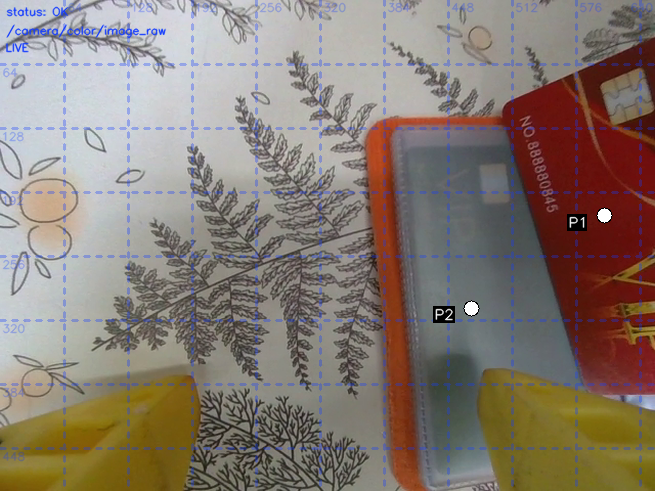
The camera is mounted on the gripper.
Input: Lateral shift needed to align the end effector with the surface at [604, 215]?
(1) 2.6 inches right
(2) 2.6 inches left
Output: 1
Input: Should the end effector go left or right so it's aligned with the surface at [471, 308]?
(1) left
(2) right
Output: 2
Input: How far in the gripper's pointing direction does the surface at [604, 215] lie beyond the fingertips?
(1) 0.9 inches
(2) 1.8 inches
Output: 1
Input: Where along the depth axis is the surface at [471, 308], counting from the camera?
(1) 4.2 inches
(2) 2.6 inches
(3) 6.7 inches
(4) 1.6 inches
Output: 1
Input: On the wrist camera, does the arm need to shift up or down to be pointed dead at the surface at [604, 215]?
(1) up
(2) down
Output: 1
